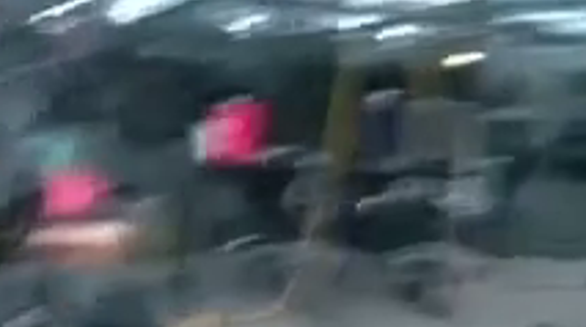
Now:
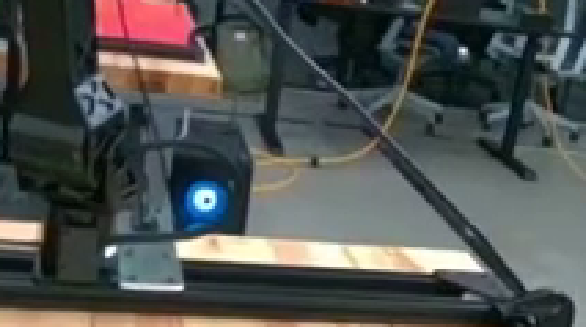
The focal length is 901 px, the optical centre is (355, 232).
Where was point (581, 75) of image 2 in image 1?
[481, 213]
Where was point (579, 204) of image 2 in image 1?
out of view
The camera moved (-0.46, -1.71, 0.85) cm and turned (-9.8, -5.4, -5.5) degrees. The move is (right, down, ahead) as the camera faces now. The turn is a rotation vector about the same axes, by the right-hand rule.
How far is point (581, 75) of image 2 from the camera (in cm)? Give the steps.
Match in image 1: (481, 213)
Lens distortion: small
With the camera's turn undone = (481, 213) rotated by (9.8, 5.4, 5.5) degrees = (581, 72)
Parallax in y = 72 - 75 = -3 px, too small to triangulate
Estimated depth ~ 519.1 cm
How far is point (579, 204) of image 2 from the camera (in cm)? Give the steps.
Match in image 1: out of view, so can't triangulate
Estimated depth ~ 438.8 cm
